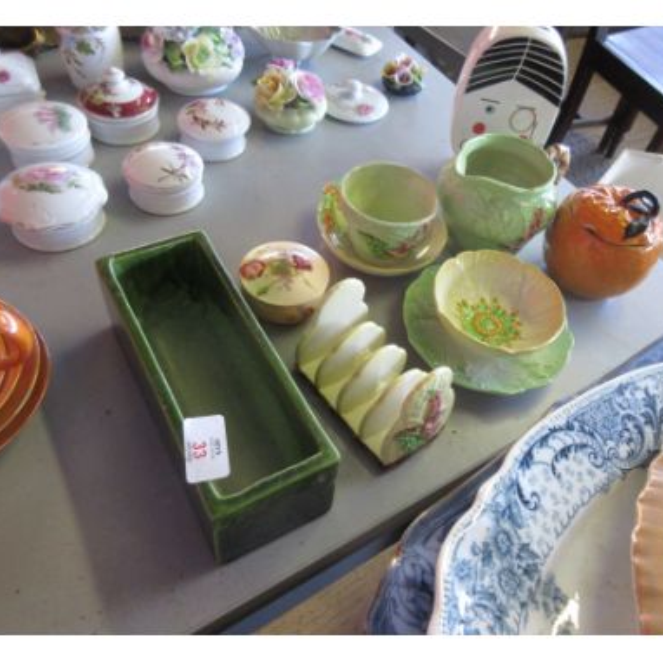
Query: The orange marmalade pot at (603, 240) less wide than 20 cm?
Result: yes
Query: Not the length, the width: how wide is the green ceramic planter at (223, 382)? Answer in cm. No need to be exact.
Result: 9 cm
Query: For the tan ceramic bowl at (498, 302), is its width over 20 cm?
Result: no
